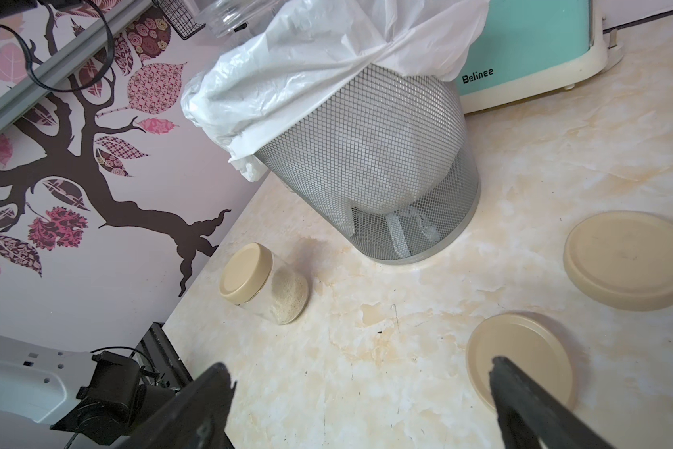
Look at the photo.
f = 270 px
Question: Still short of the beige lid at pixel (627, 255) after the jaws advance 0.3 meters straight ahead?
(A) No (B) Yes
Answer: A

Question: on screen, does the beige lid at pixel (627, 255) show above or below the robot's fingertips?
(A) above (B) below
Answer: A

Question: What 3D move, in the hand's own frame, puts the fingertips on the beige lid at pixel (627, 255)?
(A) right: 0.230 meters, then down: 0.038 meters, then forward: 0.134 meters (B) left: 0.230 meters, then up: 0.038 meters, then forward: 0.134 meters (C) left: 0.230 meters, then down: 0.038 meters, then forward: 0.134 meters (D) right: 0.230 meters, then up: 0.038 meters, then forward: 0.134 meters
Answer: A

